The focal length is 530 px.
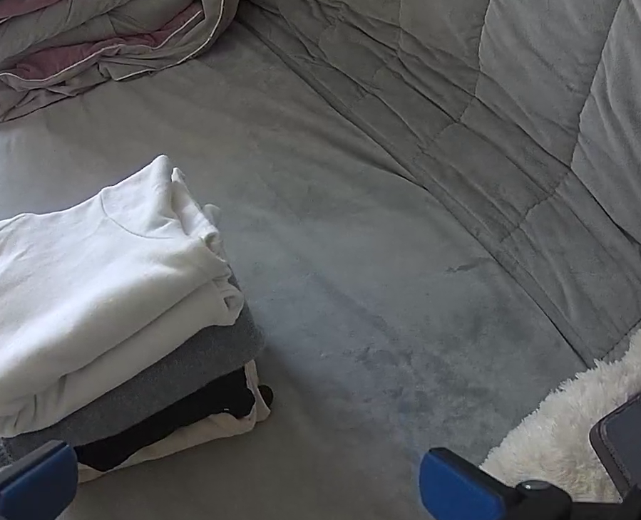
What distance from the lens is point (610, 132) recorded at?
386 millimetres

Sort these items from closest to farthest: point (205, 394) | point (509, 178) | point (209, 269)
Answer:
point (209, 269) < point (205, 394) < point (509, 178)

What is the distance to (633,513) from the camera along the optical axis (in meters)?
0.070

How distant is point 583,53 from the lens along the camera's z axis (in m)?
0.388

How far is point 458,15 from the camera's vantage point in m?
0.508

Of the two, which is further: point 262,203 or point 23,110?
point 23,110

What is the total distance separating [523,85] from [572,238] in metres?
0.150

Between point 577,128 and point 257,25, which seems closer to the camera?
point 577,128

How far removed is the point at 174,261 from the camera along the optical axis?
26.9 cm

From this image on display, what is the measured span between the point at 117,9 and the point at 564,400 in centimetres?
82.3

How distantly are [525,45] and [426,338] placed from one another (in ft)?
0.939

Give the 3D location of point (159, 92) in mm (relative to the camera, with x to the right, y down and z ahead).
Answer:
(-238, -261, 762)

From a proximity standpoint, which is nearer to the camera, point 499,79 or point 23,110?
point 499,79

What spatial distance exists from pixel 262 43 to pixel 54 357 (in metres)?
0.699

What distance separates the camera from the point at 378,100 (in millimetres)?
626

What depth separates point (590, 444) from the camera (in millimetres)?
282

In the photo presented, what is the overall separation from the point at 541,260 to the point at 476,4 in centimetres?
26.1

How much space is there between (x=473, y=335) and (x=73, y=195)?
484mm

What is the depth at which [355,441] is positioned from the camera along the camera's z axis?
1.254 feet

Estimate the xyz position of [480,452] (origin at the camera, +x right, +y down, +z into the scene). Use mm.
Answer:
(123, 140, 367)

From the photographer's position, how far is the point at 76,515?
13.44 inches

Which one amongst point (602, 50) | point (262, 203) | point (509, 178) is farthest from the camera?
point (262, 203)

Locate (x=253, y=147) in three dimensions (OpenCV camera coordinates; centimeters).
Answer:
(-7.8, -13.7, 63.0)
